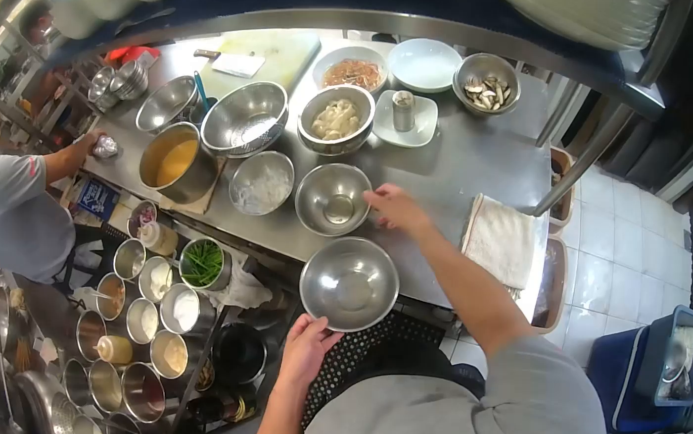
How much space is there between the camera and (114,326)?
61.7cm

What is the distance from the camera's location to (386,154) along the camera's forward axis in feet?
2.400

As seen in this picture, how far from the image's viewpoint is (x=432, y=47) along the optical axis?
0.727 metres

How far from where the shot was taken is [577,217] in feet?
4.527

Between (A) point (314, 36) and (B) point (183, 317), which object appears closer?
(B) point (183, 317)

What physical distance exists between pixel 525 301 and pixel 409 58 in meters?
0.665

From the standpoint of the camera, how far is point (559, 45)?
377mm

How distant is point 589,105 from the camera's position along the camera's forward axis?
1122 mm

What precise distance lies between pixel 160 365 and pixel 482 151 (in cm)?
93.4

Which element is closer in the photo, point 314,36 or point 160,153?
point 160,153

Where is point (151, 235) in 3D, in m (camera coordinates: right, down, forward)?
(-0.448, 0.047, 0.594)

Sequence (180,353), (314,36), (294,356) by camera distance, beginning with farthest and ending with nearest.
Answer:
(314,36), (180,353), (294,356)

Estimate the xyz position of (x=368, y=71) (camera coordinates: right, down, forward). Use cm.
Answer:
(6.9, -40.2, 77.5)

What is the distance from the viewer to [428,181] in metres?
0.666

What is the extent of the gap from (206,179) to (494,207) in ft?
2.266

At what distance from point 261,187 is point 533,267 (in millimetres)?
643

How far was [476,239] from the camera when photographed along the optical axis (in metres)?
0.579

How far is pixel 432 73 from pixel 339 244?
20.60 inches

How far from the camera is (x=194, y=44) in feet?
3.465

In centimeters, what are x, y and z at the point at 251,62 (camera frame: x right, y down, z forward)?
(-29.8, -50.0, 85.3)

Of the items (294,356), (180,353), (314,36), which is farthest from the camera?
(314,36)

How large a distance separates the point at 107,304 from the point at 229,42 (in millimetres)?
1045
